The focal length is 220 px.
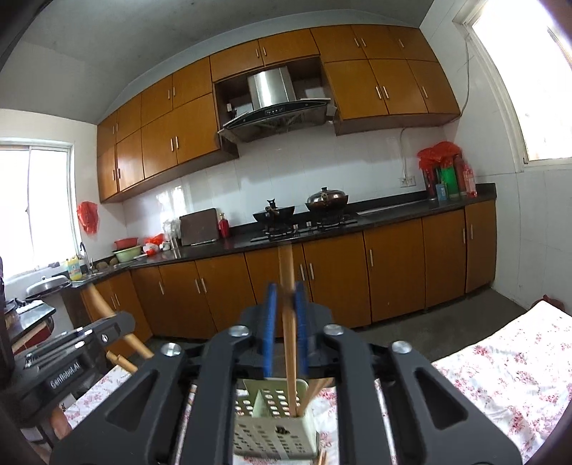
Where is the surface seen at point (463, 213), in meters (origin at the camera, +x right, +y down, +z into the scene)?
(1.203, -0.130, 1.130)

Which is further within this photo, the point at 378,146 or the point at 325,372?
the point at 378,146

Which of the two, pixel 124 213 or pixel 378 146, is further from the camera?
pixel 124 213

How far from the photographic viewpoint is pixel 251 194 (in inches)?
74.38

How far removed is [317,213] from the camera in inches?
59.90

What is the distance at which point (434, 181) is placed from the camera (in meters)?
1.50

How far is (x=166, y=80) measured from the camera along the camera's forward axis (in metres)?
1.47

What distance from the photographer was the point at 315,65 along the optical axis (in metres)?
1.44

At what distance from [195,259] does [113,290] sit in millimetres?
809

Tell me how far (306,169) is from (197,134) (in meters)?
0.93

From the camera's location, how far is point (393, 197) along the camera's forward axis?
170.7 centimetres

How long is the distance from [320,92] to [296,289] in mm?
2047

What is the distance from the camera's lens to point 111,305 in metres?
1.26

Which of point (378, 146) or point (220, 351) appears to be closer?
point (220, 351)

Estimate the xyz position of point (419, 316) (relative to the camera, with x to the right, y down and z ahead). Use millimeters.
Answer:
(961, 599, 1288)

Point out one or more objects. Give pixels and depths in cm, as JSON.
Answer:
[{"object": "perforated utensil basket", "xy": [275, 422], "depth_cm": 16.1}]

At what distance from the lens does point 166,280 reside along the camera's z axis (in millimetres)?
1497

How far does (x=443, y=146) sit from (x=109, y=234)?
3418 millimetres
